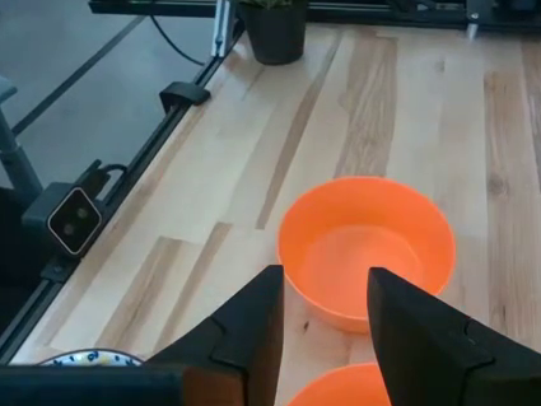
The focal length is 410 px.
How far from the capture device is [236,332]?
0.068m

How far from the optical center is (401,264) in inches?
12.12

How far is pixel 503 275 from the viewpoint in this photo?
29.6 centimetres

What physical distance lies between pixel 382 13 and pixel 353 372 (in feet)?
1.658

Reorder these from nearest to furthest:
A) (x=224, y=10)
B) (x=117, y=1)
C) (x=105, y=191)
(x=105, y=191) → (x=224, y=10) → (x=117, y=1)

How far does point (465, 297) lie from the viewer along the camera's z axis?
288mm

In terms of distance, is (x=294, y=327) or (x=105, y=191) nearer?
(x=294, y=327)

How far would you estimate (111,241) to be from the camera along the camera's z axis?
362 mm

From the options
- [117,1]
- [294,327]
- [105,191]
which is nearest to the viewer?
[294,327]

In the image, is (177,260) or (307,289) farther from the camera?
(177,260)

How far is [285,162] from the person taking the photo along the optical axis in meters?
0.405

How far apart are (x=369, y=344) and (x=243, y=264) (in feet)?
0.376

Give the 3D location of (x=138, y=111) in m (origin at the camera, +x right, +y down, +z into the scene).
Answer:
(-0.603, -0.417, 1.921)

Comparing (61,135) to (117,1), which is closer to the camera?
(117,1)

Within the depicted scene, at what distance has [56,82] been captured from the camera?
7.041ft

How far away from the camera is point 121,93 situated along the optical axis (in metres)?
2.034

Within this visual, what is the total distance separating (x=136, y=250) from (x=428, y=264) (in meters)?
0.234

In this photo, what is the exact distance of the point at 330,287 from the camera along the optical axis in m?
0.302

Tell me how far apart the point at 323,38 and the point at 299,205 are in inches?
13.55

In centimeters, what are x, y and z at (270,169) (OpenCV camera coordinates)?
(0.0, -3.2, 40.1)

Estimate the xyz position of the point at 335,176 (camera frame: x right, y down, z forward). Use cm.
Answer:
(6.1, -2.5, 38.6)

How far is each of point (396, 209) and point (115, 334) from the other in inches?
9.00

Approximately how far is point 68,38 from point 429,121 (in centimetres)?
261.5
